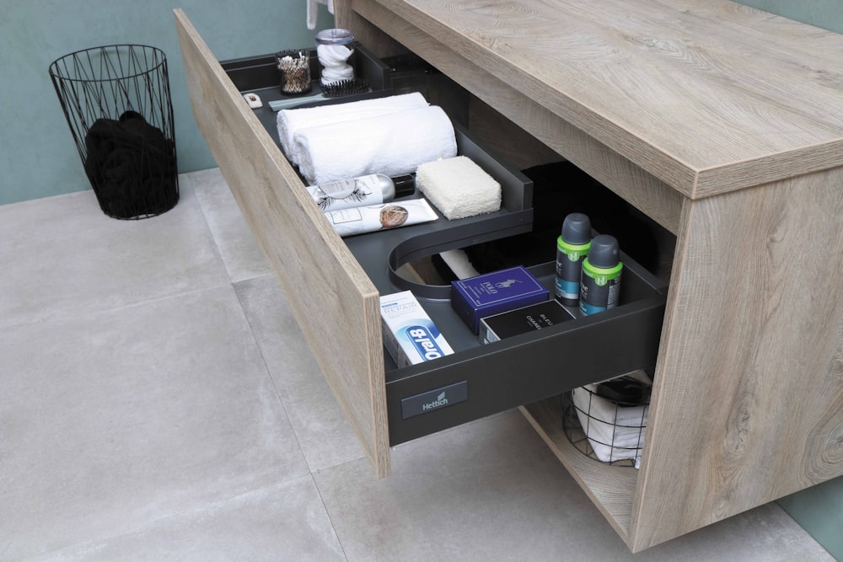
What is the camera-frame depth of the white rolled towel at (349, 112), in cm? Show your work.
Edge pixels: (284, 153), (419, 92)
Real size across the view ≈ 24.0 cm
Size in pixels = √((419 − 284)² + (153 − 92)²) = 148 px
Focal length ≈ 790 px
Depth = focal length × real size ÷ size in pixels = 790 × 24.0 ÷ 148 = 128.1 cm
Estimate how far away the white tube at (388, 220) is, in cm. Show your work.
Edge pixels: (331, 225), (434, 210)
Real size across the view ≈ 14.3 cm
Size in pixels = √((434 − 331)² + (225 − 210)²) = 104 px
Depth = focal length × real size ÷ size in pixels = 790 × 14.3 ÷ 104 = 108.6 cm
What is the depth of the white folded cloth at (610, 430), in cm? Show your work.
Edge pixels: (601, 384), (601, 461)
Real size across the view ≈ 10.8 cm
Size in pixels = 461 − 384 = 77 px
Depth = focal length × real size ÷ size in pixels = 790 × 10.8 ÷ 77 = 110.8 cm
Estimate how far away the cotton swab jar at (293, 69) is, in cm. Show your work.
Edge pixels: (293, 49), (293, 95)
Real size across the view ≈ 8.9 cm
Size in pixels = 95 − 49 = 46 px
Depth = focal length × real size ÷ size in pixels = 790 × 8.9 ÷ 46 = 152.8 cm
